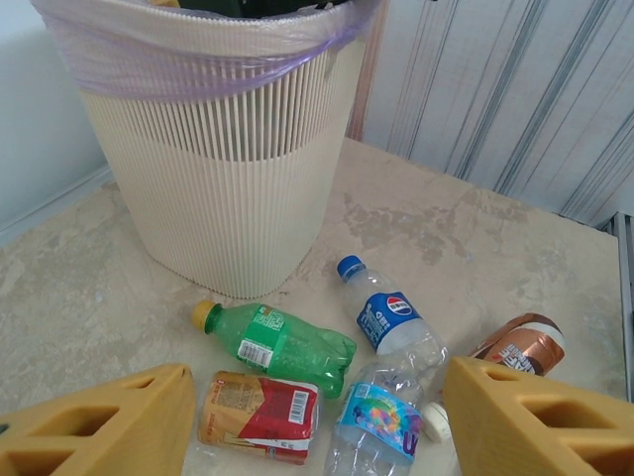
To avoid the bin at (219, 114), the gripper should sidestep right.
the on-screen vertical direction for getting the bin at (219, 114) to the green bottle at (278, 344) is down
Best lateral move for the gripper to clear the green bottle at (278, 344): right.
